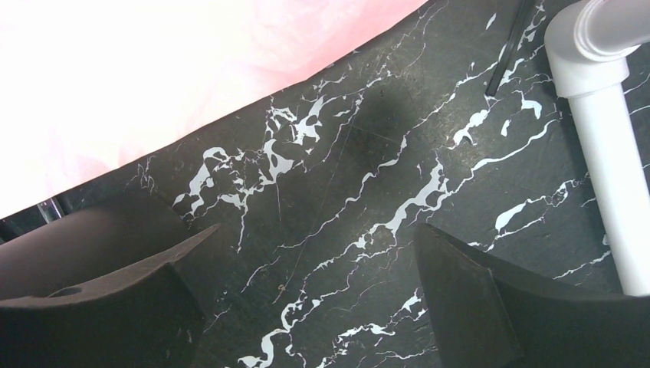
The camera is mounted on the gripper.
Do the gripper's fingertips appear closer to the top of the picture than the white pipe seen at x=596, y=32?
no
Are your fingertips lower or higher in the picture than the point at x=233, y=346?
higher
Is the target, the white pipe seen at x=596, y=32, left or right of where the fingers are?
right
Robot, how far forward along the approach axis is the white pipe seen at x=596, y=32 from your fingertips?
about 7.3 cm
